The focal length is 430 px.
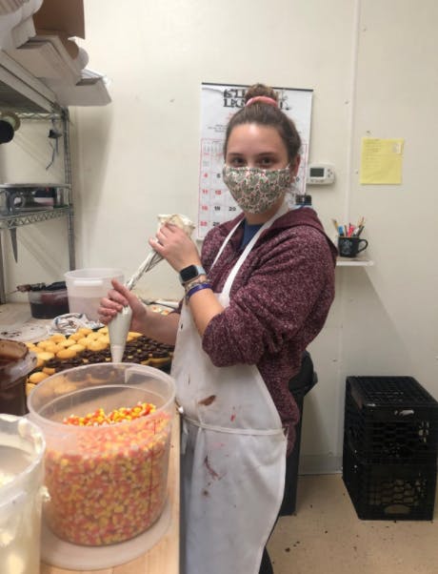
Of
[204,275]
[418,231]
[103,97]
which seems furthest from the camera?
[418,231]

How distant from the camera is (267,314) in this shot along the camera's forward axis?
2.78 ft

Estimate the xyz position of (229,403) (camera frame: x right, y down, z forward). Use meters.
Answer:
(0.02, 0.26, 0.97)

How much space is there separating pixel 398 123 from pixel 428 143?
172mm

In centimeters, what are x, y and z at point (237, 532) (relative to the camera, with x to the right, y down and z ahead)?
(4, 57, 100)

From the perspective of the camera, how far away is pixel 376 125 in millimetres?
1991

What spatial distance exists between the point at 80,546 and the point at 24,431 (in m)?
0.23

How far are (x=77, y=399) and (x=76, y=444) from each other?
0.20m

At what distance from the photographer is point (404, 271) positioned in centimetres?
211

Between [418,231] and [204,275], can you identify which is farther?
[418,231]

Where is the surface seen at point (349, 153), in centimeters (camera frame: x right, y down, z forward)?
(61, -62, 201)

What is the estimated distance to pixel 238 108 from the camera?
192 cm

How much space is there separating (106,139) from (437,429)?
1.94 m

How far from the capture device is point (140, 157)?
1.97m

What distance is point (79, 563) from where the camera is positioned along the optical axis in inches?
24.4

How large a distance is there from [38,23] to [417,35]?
1.60 m

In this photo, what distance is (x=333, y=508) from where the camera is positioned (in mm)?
1990

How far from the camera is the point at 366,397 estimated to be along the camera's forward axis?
1.93 metres

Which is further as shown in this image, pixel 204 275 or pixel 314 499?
pixel 314 499

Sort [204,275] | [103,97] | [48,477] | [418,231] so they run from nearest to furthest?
[48,477] → [204,275] → [103,97] → [418,231]

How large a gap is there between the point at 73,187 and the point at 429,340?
1878mm

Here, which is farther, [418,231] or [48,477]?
[418,231]

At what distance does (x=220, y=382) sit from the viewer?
97cm
